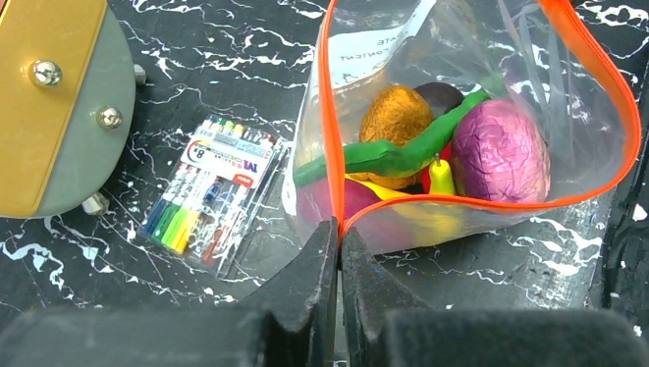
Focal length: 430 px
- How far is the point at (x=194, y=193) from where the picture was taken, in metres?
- 0.425m
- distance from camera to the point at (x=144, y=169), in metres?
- 0.462m
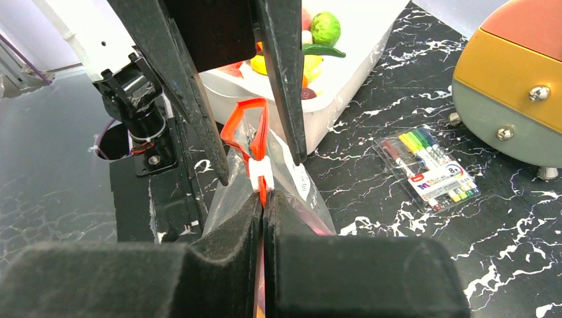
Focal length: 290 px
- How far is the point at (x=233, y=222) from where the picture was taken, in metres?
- 0.100m
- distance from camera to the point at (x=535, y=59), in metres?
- 0.356m
